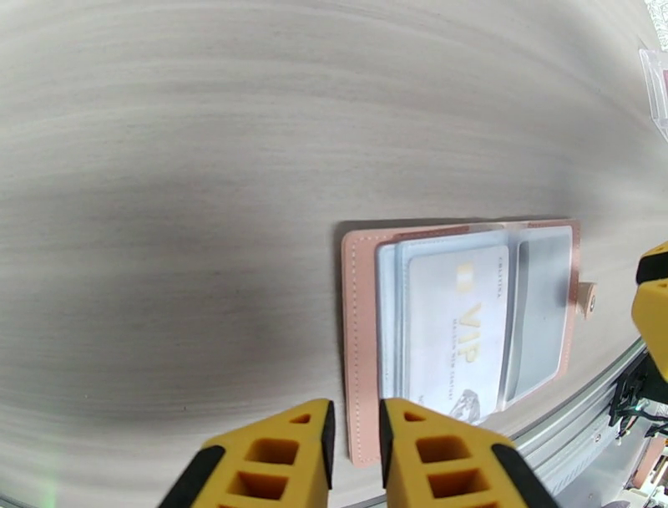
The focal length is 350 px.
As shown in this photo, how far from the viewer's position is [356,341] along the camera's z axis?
0.130 meters

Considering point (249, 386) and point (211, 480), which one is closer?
point (211, 480)

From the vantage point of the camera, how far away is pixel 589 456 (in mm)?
264

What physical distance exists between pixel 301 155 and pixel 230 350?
7.2cm

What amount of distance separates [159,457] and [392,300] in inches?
4.48

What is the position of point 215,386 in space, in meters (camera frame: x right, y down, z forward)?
(-0.047, 0.050, 0.111)

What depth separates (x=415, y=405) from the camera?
0.268 feet

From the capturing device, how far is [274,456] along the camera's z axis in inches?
2.81

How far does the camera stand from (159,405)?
0.337 feet

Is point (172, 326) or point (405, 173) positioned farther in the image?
point (405, 173)

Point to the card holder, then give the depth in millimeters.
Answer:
[361, 335], 131 millimeters

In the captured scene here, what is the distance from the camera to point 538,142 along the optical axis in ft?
0.561

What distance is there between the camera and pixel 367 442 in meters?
0.137

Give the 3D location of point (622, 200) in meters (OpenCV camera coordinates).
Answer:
(0.243, -0.041, 0.229)

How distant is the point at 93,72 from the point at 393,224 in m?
0.131

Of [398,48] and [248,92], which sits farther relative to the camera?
[398,48]

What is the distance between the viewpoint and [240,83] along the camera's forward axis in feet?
0.356

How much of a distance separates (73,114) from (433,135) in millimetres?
144
